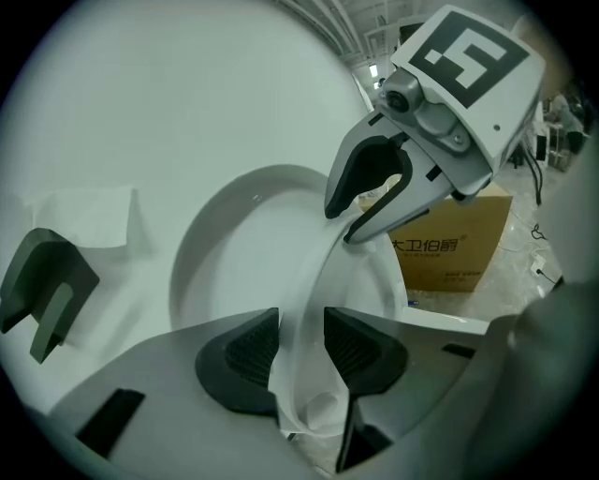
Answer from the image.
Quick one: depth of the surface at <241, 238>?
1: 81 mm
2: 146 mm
2
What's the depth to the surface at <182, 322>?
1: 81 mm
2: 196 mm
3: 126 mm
1
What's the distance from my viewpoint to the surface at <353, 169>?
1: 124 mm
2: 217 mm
1
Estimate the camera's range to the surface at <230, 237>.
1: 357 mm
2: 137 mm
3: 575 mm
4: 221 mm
2
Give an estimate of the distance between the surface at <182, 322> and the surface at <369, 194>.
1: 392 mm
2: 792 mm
2
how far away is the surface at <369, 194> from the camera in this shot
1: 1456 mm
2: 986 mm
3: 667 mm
3
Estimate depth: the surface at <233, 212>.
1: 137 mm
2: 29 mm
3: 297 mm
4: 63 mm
1
